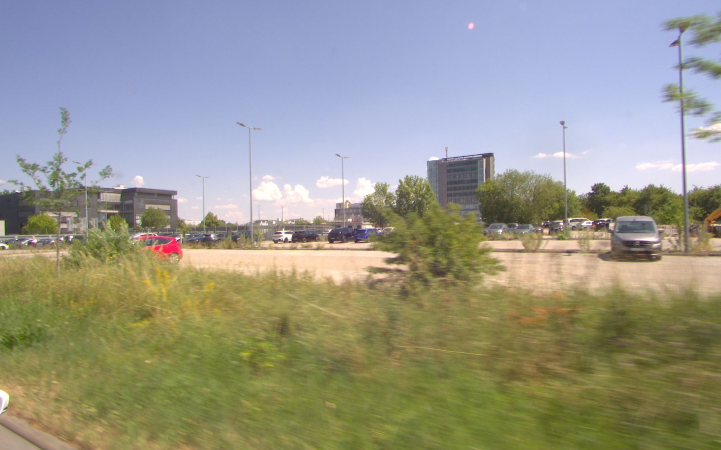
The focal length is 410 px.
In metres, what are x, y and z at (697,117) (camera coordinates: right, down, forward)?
(3.79, -1.17, 4.52)

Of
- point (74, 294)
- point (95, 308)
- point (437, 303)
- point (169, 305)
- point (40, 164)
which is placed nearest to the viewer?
point (437, 303)

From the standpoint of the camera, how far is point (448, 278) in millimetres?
7250

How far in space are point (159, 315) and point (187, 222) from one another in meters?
36.3

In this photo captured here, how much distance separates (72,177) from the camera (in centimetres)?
1225

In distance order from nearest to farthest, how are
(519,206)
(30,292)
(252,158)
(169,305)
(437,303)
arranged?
(437,303) → (169,305) → (30,292) → (252,158) → (519,206)

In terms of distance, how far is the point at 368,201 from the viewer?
67.8 meters

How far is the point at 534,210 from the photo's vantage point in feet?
180

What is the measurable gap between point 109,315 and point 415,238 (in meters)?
5.66

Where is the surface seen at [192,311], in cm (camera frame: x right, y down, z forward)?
(-226, 113, 554)

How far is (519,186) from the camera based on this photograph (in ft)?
176

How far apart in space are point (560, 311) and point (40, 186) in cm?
1317

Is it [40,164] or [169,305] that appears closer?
[169,305]

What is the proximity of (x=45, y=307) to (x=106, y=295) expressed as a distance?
3.83ft

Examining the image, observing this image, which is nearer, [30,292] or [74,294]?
[74,294]

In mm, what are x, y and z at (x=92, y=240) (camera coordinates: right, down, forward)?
(-10074, 557, 15614)

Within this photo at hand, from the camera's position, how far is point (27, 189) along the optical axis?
1154cm

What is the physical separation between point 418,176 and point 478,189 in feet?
31.4

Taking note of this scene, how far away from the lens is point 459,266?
7.78m

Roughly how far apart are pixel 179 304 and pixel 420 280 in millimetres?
4327

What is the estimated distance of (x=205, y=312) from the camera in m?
6.19

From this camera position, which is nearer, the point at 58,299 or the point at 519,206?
the point at 58,299

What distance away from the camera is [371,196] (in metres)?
65.5
